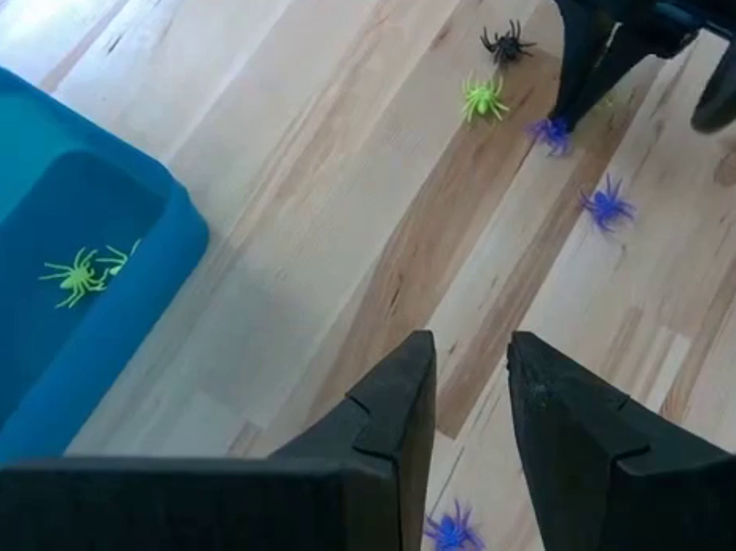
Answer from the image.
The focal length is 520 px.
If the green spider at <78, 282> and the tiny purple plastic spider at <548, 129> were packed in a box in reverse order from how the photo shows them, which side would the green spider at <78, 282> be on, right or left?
Right.
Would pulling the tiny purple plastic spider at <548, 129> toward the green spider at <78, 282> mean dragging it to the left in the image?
Yes.
